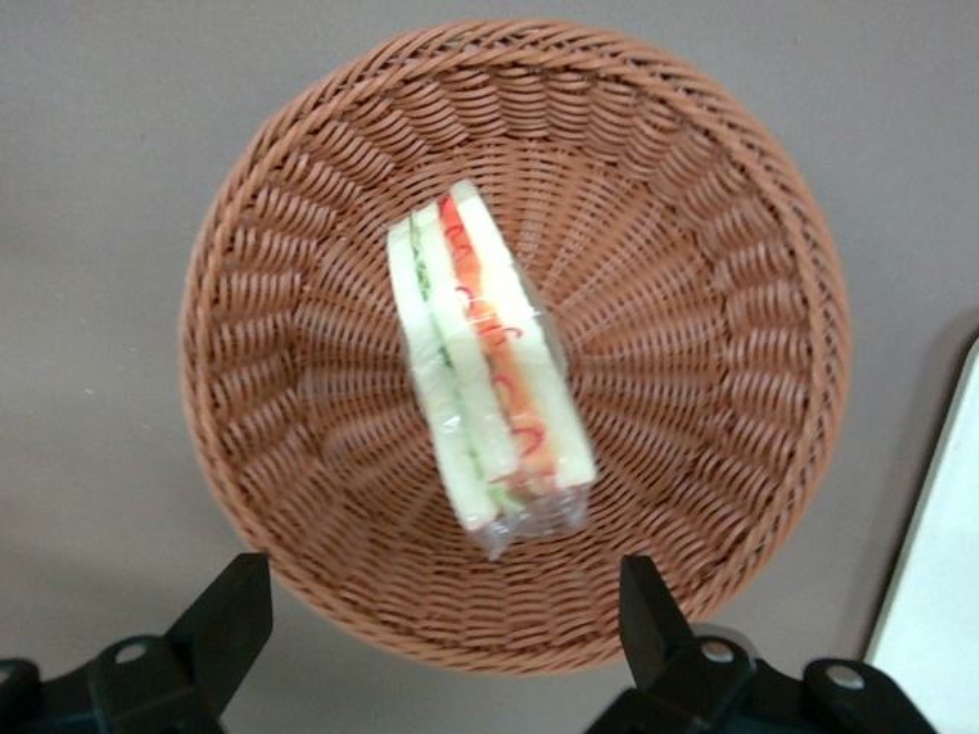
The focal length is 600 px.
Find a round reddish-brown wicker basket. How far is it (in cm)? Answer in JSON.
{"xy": [664, 228], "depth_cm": 28.3}
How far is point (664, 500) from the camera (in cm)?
31.3
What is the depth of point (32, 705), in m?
0.098
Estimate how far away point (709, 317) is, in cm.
29.0
